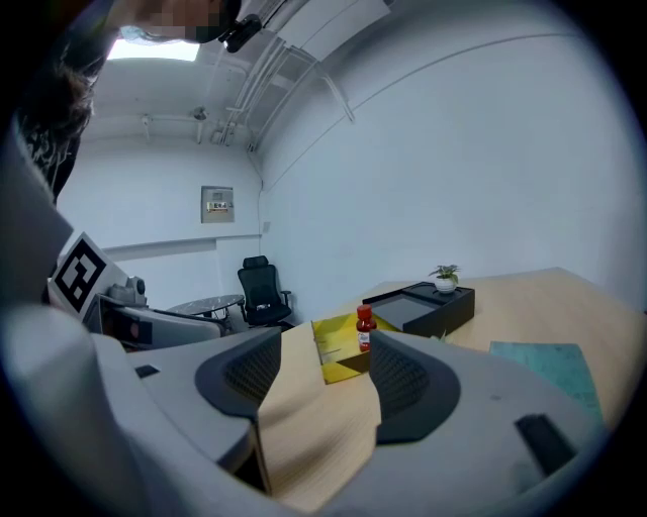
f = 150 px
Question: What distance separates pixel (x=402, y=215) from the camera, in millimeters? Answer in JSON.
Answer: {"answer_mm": 872}

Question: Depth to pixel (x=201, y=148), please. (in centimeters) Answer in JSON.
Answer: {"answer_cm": 169.4}

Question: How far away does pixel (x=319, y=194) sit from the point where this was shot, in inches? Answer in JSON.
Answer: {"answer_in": 54.3}

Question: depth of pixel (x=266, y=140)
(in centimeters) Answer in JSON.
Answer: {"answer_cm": 203.8}

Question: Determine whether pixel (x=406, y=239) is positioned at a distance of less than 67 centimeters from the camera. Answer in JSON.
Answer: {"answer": false}

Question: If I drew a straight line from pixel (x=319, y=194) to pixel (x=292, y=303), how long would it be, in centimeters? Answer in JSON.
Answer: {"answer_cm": 144.8}

